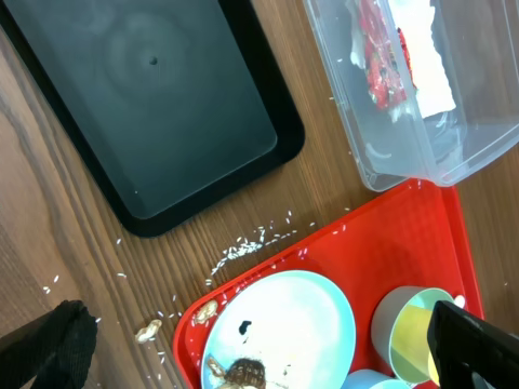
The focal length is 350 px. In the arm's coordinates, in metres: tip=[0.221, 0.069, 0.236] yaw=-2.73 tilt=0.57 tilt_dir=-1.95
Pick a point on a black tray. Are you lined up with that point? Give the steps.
Black tray: at (159, 187)
Where the gripper would land: (146, 213)
Error right in the picture ≈ 0.012 m
Error up in the picture ≈ 0.024 m
Picture right, in the arm's axes = (cos(yaw), sin(yaw)) = (cos(-2.73), sin(-2.73)) = (-0.916, -0.400)
Picture up, in the arm's axes = (-sin(yaw), cos(yaw)) = (0.400, -0.916)
Move = error right × picture right + error up × picture up = 0.012 × (-0.916, -0.400) + 0.024 × (0.400, -0.916) = (-0.001, -0.027) m
Goal = tip + move = (0.221, 0.069) + (-0.001, -0.027) = (0.220, 0.042) m
Distance to move = √((-0.001)² + (-0.027)²) = 0.027 m
Lined up (within 0.02 m)? 0.027 ≥ 0.02, so no
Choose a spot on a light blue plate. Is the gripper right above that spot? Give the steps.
Light blue plate: at (298, 338)
Where the gripper would land: (146, 213)
Error right in the picture ≈ 0.162 m
Error up in the picture ≈ -0.147 m
Picture right, in the arm's axes = (cos(yaw), sin(yaw)) = (cos(-2.73), sin(-2.73)) = (-0.916, -0.400)
Picture up, in the arm's axes = (-sin(yaw), cos(yaw)) = (0.400, -0.916)
Move = error right × picture right + error up × picture up = 0.162 × (-0.916, -0.400) + (-0.147) × (0.400, -0.916) = (-0.207, 0.070) m
Goal = tip + move = (0.221, 0.069) + (-0.207, 0.070) = (0.014, 0.139) m
Distance to move = √((-0.207)² + 0.070²) = 0.219 m
Lined up (within 0.02 m)? 0.219 ≥ 0.02, so no
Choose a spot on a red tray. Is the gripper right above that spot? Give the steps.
Red tray: at (395, 244)
Where the gripper would land: (146, 213)
Error right in the picture ≈ 0.306 m
Error up in the picture ≈ -0.052 m
Picture right, in the arm's axes = (cos(yaw), sin(yaw)) = (cos(-2.73), sin(-2.73)) = (-0.916, -0.400)
Picture up, in the arm's axes = (-sin(yaw), cos(yaw)) = (0.400, -0.916)
Move = error right × picture right + error up × picture up = 0.306 × (-0.916, -0.400) + (-0.052) × (0.400, -0.916) = (-0.301, -0.075) m
Goal = tip + move = (0.221, 0.069) + (-0.301, -0.075) = (-0.080, -0.006) m
Distance to move = √((-0.301)² + (-0.075)²) = 0.310 m
Lined up (within 0.02 m)? 0.310 ≥ 0.02, so no
